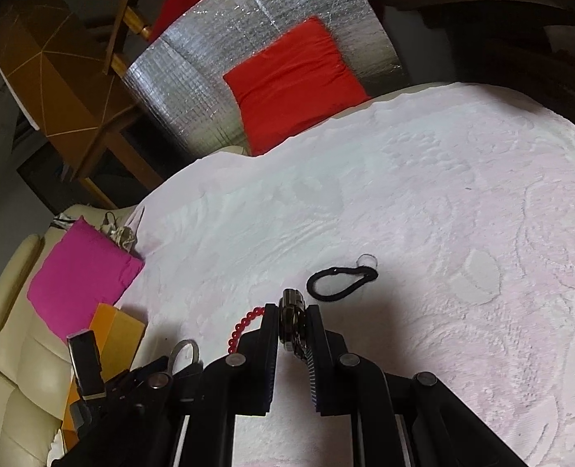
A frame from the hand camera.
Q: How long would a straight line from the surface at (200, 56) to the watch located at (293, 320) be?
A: around 101.7 centimetres
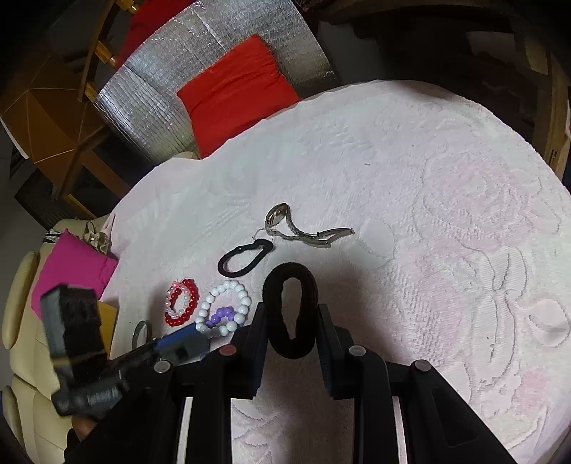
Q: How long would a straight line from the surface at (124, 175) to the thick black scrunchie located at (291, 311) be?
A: around 110.9 centimetres
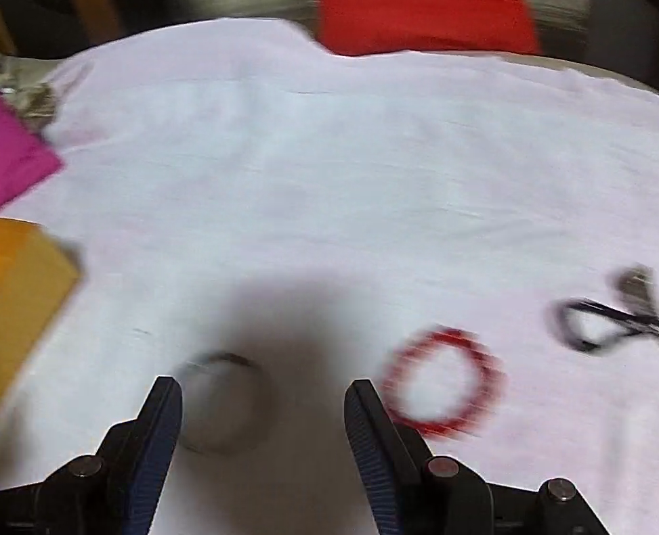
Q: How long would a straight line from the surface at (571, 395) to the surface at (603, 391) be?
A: around 2.2 centimetres
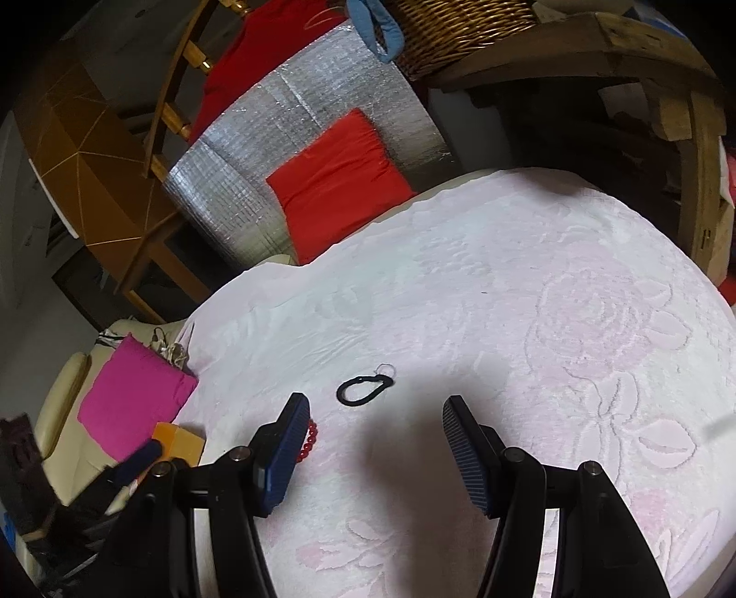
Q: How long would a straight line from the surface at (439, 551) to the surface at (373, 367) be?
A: around 20.5 centimetres
